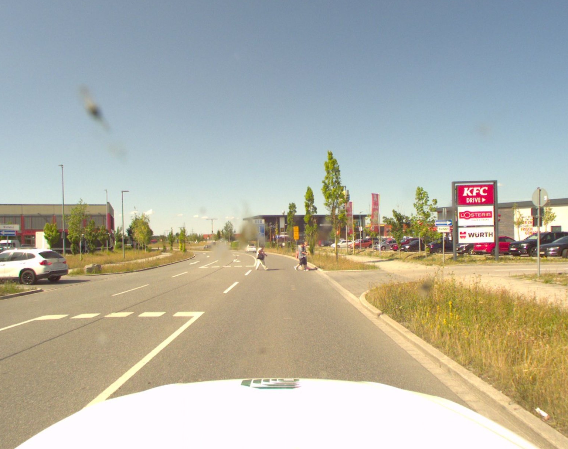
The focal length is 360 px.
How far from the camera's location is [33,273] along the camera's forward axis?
49.0 ft

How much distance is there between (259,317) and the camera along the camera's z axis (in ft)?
23.7

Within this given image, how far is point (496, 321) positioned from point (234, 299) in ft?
19.8

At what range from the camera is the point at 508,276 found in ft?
42.4

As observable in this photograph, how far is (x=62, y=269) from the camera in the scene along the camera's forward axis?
1574 cm

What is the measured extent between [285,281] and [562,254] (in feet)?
61.1

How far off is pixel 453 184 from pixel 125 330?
62.5ft

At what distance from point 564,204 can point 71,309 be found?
194 ft

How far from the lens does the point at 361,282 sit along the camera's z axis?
13.1 m

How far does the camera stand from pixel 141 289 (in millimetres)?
12214

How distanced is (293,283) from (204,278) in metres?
4.47

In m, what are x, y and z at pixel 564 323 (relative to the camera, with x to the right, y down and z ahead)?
(4.23, 1.48, 5.59)

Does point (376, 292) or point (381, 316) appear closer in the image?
point (381, 316)

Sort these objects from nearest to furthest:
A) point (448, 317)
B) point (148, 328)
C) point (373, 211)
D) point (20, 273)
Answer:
1. point (448, 317)
2. point (148, 328)
3. point (20, 273)
4. point (373, 211)

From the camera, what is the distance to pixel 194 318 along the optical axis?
7157 millimetres

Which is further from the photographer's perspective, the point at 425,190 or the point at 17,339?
the point at 425,190

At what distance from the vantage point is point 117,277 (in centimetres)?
1835

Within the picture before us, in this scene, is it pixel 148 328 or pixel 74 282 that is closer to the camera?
pixel 148 328

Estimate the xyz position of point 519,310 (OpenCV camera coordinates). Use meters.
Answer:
(3.94, 1.44, 6.19)

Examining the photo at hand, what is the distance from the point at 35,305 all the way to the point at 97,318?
12.7ft

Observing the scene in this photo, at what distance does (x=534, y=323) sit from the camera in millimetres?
5764

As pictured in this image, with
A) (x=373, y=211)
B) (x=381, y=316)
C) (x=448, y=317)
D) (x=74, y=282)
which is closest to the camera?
(x=448, y=317)

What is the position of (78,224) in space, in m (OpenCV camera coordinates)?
(-17.67, -0.04, 29.89)
